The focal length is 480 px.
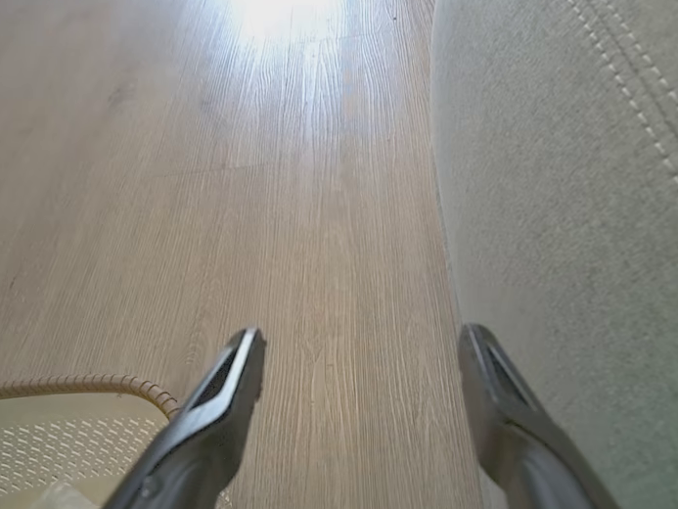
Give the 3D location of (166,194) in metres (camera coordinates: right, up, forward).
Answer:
(-0.227, 0.079, 0.651)

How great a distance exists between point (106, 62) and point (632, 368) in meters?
0.994

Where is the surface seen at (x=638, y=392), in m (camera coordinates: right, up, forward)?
(0.074, -0.034, 0.117)

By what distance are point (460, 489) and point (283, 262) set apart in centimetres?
29.4

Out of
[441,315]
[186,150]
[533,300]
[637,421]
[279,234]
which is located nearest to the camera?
[637,421]

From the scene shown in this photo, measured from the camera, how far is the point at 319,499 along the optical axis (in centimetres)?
39.7

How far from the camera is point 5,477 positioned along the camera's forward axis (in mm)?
369

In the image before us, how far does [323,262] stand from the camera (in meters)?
0.544

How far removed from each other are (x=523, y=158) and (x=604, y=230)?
0.197ft

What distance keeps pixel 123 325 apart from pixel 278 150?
300mm

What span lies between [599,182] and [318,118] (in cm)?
59.3

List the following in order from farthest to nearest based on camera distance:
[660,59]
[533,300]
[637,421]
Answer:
[533,300] → [660,59] → [637,421]

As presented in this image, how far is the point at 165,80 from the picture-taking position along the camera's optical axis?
2.701 feet

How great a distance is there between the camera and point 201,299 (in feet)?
1.765

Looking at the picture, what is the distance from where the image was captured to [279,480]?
411 mm

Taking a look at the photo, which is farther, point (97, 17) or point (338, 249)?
point (97, 17)

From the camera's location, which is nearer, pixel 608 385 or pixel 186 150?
pixel 608 385

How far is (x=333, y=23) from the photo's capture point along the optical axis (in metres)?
0.860

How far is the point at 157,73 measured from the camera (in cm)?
84.3

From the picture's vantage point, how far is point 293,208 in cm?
60.1

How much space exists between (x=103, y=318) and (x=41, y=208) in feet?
0.773

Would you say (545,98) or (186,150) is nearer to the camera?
(545,98)

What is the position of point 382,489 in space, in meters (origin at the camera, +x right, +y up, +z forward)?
(0.036, -0.194, 0.394)
